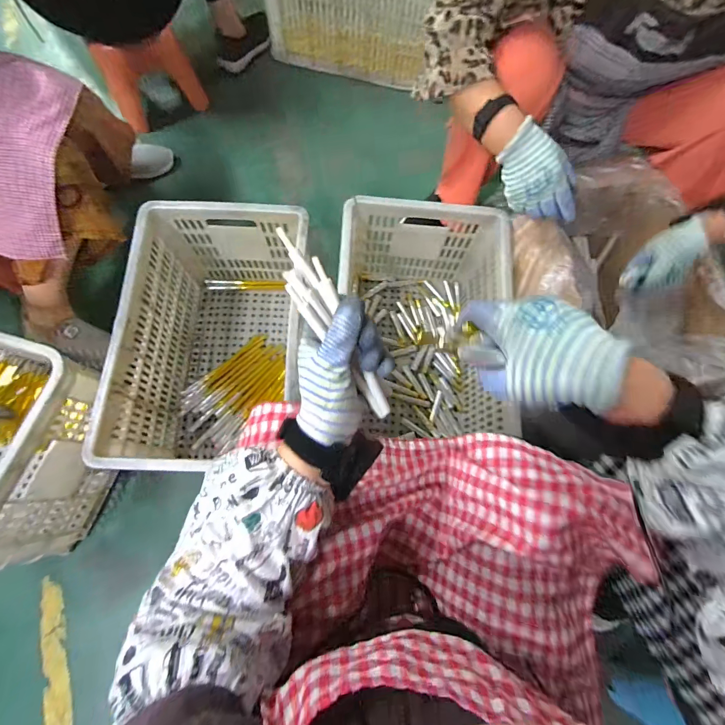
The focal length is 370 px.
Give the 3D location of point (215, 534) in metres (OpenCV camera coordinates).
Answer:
(-0.127, 0.148, 0.322)

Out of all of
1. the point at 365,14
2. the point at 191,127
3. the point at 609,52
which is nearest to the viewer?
the point at 609,52

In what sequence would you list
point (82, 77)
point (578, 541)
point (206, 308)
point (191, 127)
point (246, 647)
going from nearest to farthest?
point (246, 647)
point (578, 541)
point (206, 308)
point (191, 127)
point (82, 77)

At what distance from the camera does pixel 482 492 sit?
1.334ft

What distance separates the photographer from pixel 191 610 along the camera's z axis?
302 mm

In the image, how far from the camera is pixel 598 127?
0.75 metres

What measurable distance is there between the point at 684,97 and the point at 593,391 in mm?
684

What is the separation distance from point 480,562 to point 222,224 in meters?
0.73

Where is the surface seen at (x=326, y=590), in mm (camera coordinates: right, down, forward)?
(-35, 222, 365)

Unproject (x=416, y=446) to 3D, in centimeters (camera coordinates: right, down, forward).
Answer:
(7.3, 11.4, 50.5)

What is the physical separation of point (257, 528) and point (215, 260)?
69.4cm

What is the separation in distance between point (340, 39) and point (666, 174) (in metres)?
0.93

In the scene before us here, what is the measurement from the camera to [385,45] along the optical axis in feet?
3.42

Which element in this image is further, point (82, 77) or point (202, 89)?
point (82, 77)

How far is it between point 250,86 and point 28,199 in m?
0.85

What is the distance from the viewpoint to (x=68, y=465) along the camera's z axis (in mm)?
665

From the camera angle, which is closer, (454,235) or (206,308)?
(454,235)

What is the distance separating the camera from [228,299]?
903 millimetres

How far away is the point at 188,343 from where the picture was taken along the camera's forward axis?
855mm

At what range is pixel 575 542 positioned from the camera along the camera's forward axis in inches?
14.61

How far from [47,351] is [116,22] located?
88.8 cm

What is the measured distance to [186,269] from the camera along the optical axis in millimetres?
843

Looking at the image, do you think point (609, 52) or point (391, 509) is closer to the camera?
point (391, 509)
